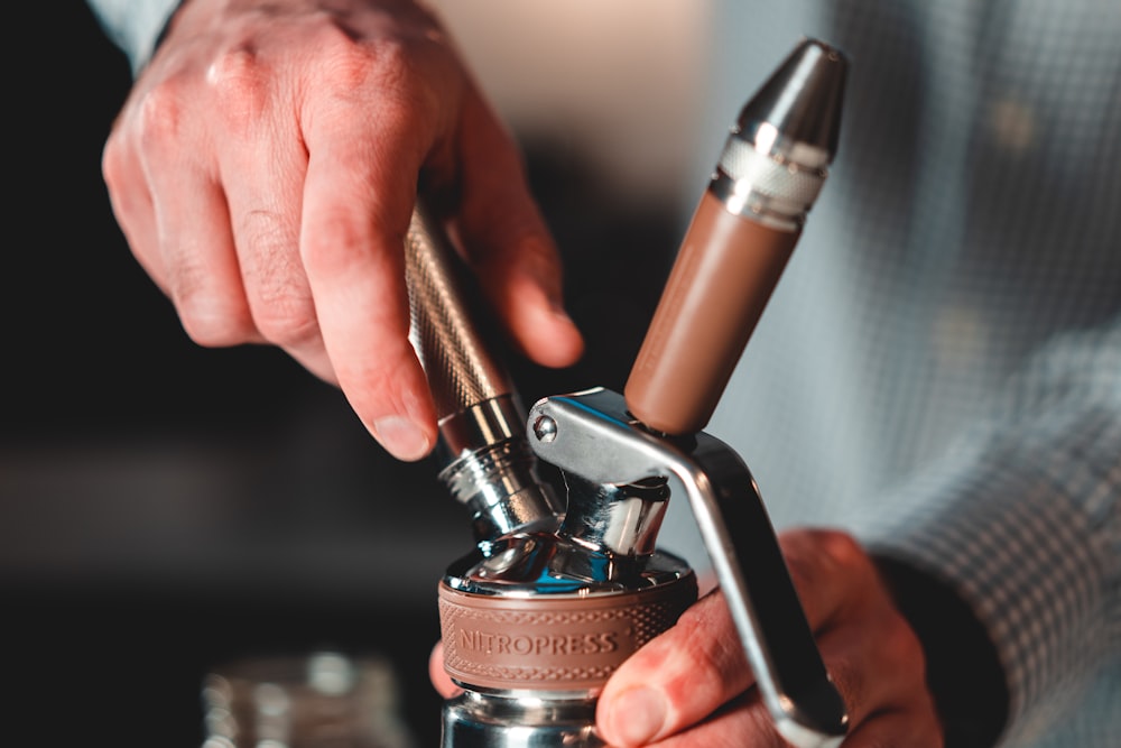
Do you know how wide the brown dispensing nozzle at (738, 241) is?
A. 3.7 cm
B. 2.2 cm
B. 2.2 cm

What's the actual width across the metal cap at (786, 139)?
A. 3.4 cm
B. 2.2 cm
B. 2.2 cm

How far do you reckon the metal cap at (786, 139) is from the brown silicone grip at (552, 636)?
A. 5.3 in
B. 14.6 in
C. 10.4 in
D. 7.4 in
A. 5.3 in

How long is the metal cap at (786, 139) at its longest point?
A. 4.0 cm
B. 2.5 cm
A. 4.0 cm

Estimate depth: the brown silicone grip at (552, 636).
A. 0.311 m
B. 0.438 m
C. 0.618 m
B. 0.438 m

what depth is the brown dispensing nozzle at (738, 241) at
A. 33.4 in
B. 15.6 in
B. 15.6 in

